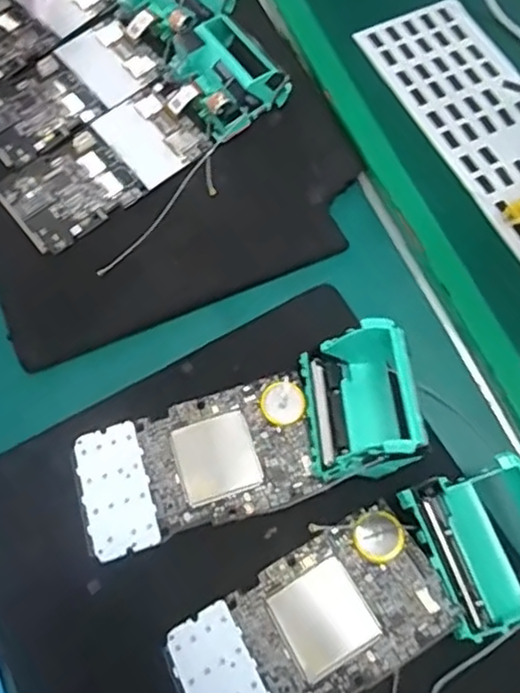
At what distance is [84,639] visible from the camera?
32.9 centimetres

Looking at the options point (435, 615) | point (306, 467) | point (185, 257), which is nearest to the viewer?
point (435, 615)

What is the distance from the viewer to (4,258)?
0.394 meters

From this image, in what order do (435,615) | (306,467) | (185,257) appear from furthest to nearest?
(185,257) → (306,467) → (435,615)

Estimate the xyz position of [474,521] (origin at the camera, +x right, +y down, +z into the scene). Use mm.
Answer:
(110, 88, 351)

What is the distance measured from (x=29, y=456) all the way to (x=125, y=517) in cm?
6.4

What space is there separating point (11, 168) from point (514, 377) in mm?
336

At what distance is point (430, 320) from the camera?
40.1cm

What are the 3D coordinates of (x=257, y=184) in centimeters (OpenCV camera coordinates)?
(-0.2, -10.8, 41.9)

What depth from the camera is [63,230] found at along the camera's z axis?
0.396m

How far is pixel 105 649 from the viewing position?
32.8cm

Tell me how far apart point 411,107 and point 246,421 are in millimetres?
247

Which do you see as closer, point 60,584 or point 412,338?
point 60,584

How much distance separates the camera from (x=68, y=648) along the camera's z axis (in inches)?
12.85

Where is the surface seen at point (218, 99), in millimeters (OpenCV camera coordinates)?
(-27, -158, 397)

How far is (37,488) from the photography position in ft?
1.148

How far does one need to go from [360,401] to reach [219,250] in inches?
5.00

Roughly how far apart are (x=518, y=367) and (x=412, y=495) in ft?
0.332

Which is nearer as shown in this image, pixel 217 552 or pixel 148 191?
pixel 217 552

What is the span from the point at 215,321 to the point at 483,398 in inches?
6.45

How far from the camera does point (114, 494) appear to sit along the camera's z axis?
349 millimetres

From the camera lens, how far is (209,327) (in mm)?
389
